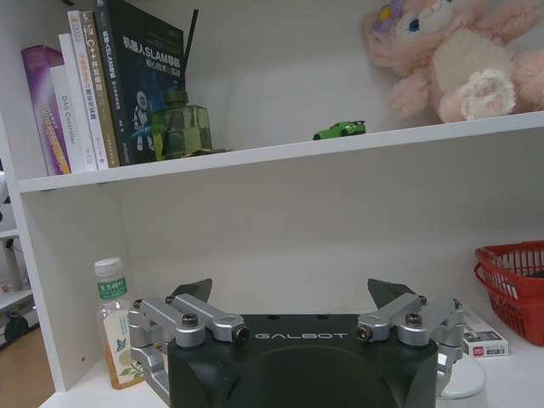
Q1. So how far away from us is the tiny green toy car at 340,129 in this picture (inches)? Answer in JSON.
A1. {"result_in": 18.7}

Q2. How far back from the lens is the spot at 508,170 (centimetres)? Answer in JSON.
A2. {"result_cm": 61.8}

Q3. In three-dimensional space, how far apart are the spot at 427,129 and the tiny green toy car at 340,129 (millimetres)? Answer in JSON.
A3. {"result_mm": 117}

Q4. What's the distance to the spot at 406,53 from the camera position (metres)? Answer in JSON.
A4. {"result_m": 0.548}

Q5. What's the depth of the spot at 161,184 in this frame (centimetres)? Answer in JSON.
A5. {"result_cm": 71.5}

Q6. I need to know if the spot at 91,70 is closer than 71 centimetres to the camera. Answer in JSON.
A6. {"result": true}

